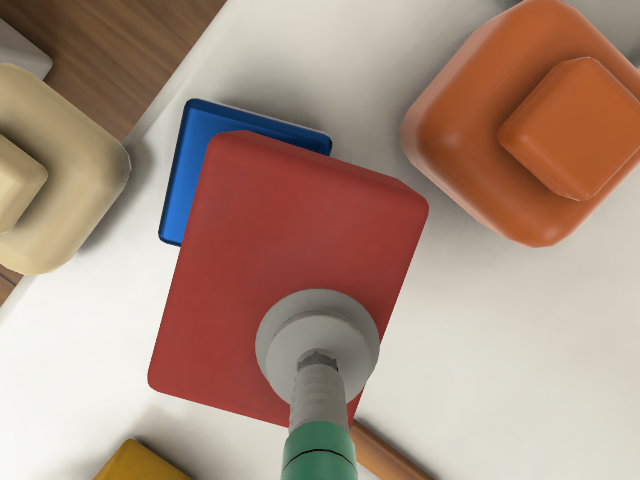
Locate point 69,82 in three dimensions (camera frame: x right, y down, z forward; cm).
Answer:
(-55.8, -35.1, 114.8)

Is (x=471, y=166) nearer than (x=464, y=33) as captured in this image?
Yes

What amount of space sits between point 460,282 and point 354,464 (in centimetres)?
24.7

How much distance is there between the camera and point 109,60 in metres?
1.14

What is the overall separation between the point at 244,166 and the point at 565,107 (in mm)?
131

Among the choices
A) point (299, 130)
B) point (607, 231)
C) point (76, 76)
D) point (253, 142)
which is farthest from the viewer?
point (76, 76)

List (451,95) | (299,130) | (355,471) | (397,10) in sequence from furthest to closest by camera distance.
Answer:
1. (397,10)
2. (299,130)
3. (451,95)
4. (355,471)

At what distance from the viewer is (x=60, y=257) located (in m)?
0.30

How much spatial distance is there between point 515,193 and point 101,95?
44.18 inches

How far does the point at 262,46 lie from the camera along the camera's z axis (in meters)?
0.31

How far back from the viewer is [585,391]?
367 millimetres

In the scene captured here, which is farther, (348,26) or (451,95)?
(348,26)

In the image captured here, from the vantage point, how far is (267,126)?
10.40 inches

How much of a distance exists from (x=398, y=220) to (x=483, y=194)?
92mm

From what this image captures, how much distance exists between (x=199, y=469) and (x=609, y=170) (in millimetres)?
330

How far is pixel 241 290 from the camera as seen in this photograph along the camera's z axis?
0.18m

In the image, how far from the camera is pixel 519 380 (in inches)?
14.35

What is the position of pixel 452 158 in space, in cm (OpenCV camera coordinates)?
(6.2, -3.8, 24.3)

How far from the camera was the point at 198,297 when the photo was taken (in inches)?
7.13

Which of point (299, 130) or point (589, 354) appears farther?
point (589, 354)

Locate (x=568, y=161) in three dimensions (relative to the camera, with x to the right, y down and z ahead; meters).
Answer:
(0.101, -0.032, 0.210)

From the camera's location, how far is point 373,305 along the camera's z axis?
0.18 meters

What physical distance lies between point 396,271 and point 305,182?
0.04 metres
